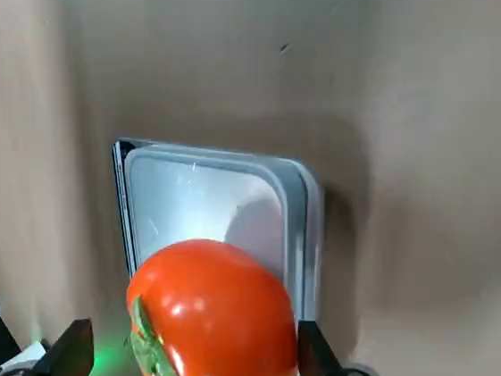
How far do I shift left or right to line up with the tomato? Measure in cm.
0.8 cm right

